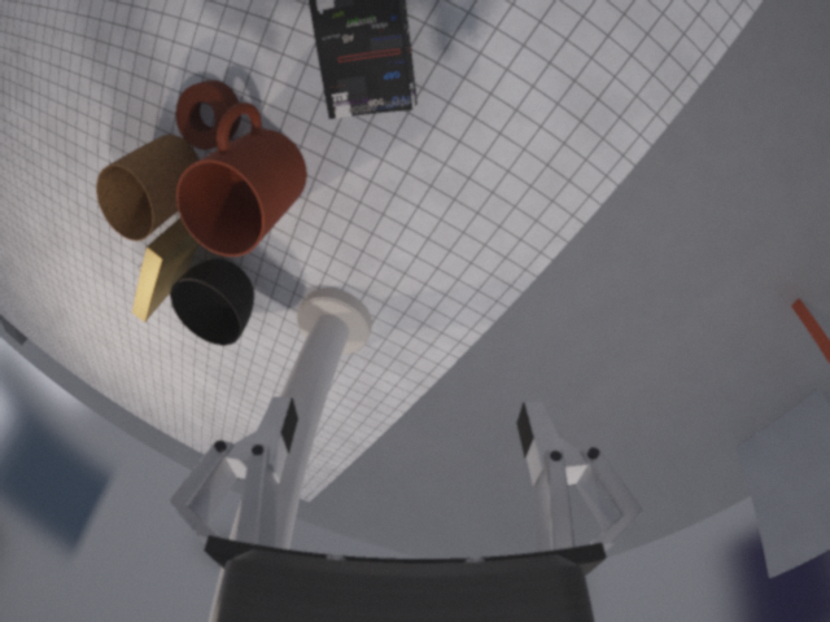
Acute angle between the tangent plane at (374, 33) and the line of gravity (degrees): 90°
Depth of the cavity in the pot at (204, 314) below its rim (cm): 5.4 centimetres
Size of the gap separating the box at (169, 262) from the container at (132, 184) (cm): 0.7 centimetres
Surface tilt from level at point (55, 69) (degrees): 0°
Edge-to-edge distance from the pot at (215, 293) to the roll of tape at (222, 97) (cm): 13.6 centimetres
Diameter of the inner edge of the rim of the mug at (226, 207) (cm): 8.4 centimetres
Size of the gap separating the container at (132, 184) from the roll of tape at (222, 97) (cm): 1.5 centimetres
